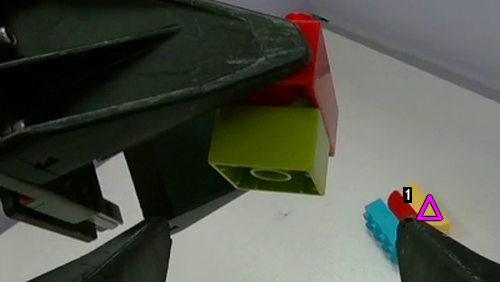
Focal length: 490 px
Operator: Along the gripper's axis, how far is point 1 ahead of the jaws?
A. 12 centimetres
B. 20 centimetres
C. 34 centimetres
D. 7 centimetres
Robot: B
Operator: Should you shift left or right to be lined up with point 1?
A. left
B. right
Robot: B
